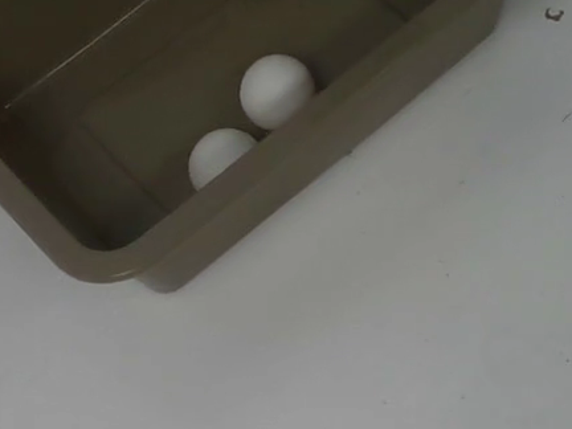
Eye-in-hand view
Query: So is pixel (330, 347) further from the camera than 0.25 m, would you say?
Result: Yes.
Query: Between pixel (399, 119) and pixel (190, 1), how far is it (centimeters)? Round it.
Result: Approximately 15 cm.
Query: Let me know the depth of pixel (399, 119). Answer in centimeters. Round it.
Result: Approximately 63 cm.
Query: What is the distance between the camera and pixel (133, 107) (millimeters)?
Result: Approximately 666 mm.
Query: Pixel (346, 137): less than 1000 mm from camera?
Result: Yes.
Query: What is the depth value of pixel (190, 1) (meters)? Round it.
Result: Approximately 0.70 m.
